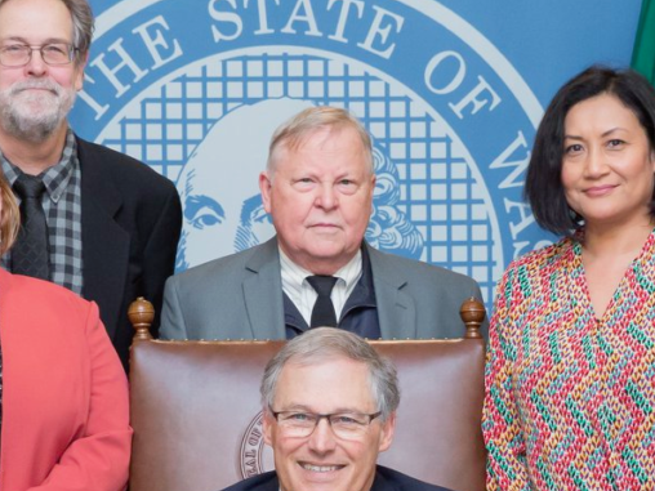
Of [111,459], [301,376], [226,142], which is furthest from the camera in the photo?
[226,142]

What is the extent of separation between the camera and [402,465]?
2.99m

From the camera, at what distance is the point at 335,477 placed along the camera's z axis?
242cm

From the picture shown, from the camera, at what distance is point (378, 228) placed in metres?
4.32

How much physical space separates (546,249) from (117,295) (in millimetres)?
821

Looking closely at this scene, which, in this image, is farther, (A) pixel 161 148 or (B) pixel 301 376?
(A) pixel 161 148

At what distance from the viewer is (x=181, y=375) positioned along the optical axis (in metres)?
3.02

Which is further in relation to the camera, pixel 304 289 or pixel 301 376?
pixel 304 289

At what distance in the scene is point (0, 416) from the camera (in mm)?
2799

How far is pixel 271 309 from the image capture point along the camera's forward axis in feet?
10.2

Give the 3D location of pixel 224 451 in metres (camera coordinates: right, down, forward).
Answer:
(-0.18, 0.37, 3.00)

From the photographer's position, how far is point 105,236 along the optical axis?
129 inches

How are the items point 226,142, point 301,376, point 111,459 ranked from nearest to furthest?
point 301,376
point 111,459
point 226,142

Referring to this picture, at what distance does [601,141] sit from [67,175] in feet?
3.43

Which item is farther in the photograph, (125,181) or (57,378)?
(125,181)

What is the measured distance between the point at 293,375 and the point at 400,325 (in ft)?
2.33

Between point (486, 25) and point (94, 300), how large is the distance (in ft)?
4.92

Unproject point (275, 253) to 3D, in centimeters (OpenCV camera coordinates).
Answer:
(-10, 2, 317)

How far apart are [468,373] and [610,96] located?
1.80 feet

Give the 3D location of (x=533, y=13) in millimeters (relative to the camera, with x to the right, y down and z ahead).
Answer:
(517, -582, 4283)

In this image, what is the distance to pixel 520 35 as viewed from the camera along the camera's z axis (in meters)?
4.29

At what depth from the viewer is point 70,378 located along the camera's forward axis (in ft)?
9.33

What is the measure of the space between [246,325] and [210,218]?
3.99 feet
